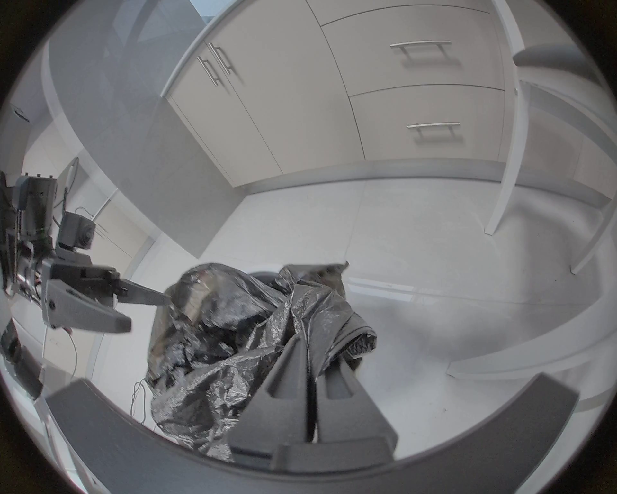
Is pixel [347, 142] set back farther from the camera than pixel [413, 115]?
yes
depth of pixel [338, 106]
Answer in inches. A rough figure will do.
around 16 inches
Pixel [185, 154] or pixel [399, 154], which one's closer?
pixel [399, 154]
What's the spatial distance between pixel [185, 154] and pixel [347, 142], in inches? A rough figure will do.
around 31 inches
